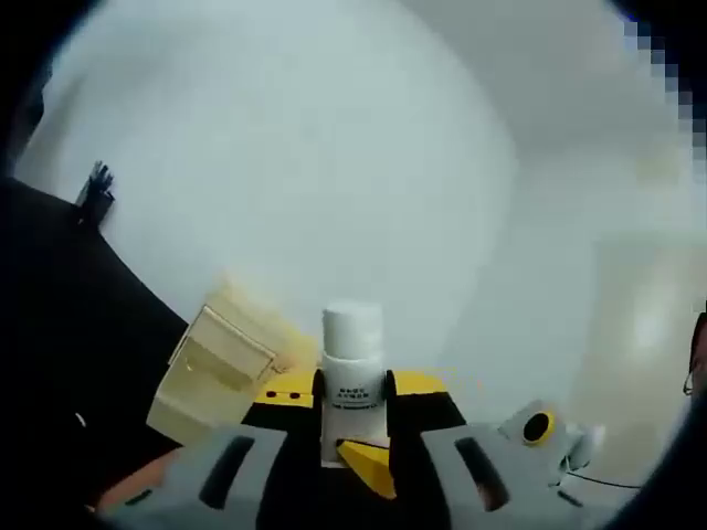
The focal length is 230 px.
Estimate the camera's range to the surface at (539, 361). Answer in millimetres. 469mm
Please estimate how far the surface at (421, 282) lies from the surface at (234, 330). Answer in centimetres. 55.8cm
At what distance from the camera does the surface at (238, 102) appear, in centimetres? 42.9cm
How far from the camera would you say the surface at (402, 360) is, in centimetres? 69.1cm
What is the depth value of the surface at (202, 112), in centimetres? 38.9cm
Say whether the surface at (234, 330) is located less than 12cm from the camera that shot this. no
